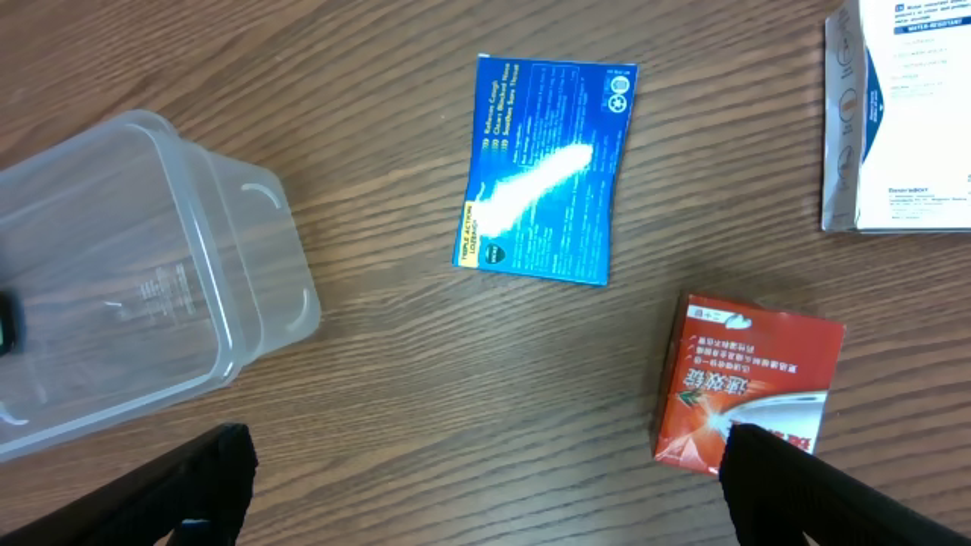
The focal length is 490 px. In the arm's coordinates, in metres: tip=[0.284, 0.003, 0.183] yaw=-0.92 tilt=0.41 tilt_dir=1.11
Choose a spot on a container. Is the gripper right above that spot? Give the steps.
Container: pixel (157, 282)
Where the gripper would land: (545, 312)
Gap right in the image ≈ -0.269 m
Gap up in the image ≈ 0.010 m
Image right, in the arm's axes = (cos(yaw), sin(yaw)) = (cos(-0.92), sin(-0.92)) = (0.606, -0.796)
Image up, in the arm's axes = (-sin(yaw), cos(yaw)) = (0.796, 0.606)
Move = gap right * image right + gap up * image up = -0.269 * (0.606, -0.796) + 0.010 * (0.796, 0.606) = (-0.155, 0.220) m
New position = tip + move = (0.284, 0.003) + (-0.155, 0.220) = (0.129, 0.223) m
Length of the move = sqrt((-0.155)^2 + 0.220^2) = 0.269 m
Lined up (within 0.02 m)? 0.269 >= 0.02, so no
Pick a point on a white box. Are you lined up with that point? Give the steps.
White box: pixel (898, 43)
Where the gripper would land: (545, 312)
Gap right in the image ≈ 0.153 m
Gap up in the image ≈ 0.128 m
Image right, in the arm's axes = (cos(yaw), sin(yaw)) = (cos(-0.92), sin(-0.92)) = (0.606, -0.796)
Image up, in the arm's axes = (-sin(yaw), cos(yaw)) = (0.796, 0.606)
Move = gap right * image right + gap up * image up = 0.153 * (0.606, -0.796) + 0.128 * (0.796, 0.606) = (0.195, -0.044) m
New position = tip + move = (0.284, 0.003) + (0.195, -0.044) = (0.479, -0.041) m
Length of the move = sqrt(0.195^2 + (-0.044)^2) = 0.200 m
Lined up (within 0.02 m)? 0.200 >= 0.02, so no
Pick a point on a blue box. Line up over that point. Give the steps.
Blue box: pixel (554, 105)
Where the gripper would land: (545, 312)
Gap right in the image ≈ 0.004 m
Gap up in the image ≈ 0.110 m
Image right, in the arm's axes = (cos(yaw), sin(yaw)) = (cos(-0.92), sin(-0.92)) = (0.606, -0.796)
Image up, in the arm's axes = (-sin(yaw), cos(yaw)) = (0.796, 0.606)
Move = gap right * image right + gap up * image up = 0.004 * (0.606, -0.796) + 0.110 * (0.796, 0.606) = (0.090, 0.063) m
New position = tip + move = (0.284, 0.003) + (0.090, 0.063) = (0.374, 0.066) m
Length of the move = sqrt(0.090^2 + 0.063^2) = 0.110 m
Lined up already (within 0.02 m)? 0.110 >= 0.02, so no
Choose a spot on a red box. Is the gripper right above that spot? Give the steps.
Red box: pixel (753, 355)
Where the gripper would land: (545, 312)
Gap right in the image ≈ 0.100 m
Gap up in the image ≈ -0.012 m
Image right, in the arm's axes = (cos(yaw), sin(yaw)) = (cos(-0.92), sin(-0.92)) = (0.606, -0.796)
Image up, in the arm's axes = (-sin(yaw), cos(yaw)) = (0.796, 0.606)
Move = gap right * image right + gap up * image up = 0.100 * (0.606, -0.796) + (-0.012) * (0.796, 0.606) = (0.051, -0.087) m
New position = tip + move = (0.284, 0.003) + (0.051, -0.087) = (0.335, -0.084) m
Length of the move = sqrt(0.051^2 + (-0.087)^2) = 0.101 m
Lined up (within 0.02 m)? 0.101 >= 0.02, so no
